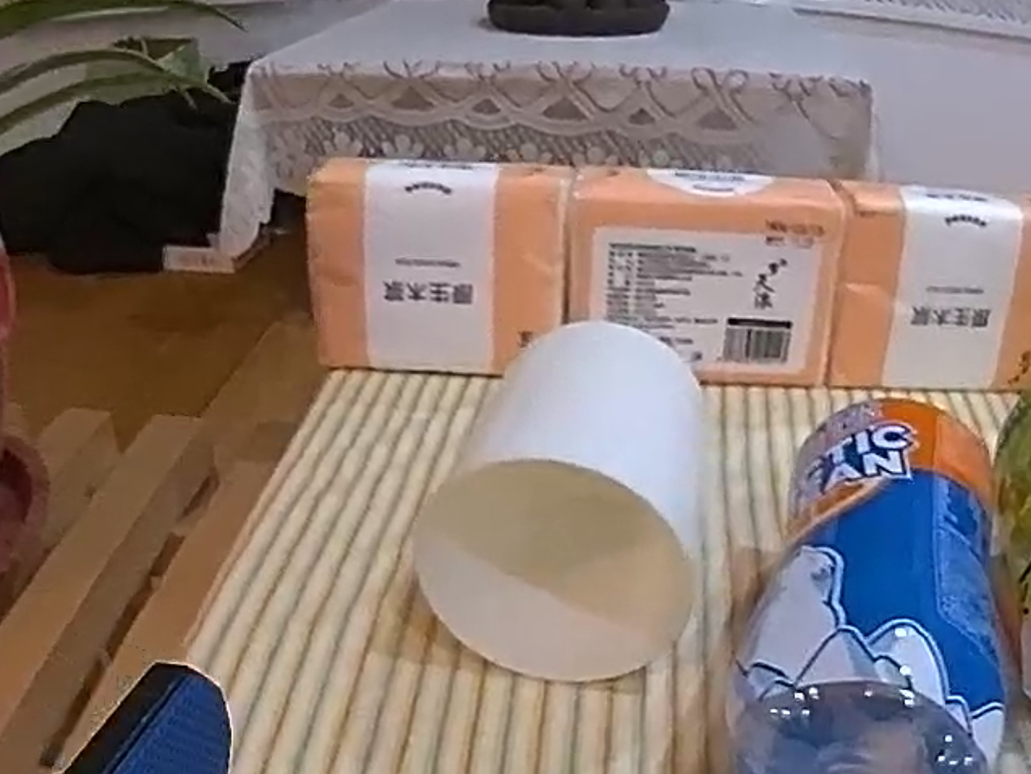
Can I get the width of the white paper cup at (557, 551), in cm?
7.0 centimetres wide.
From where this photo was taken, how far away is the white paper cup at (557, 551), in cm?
About 25.9 centimetres from the camera.
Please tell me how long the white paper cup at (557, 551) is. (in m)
I'd say 0.108 metres.
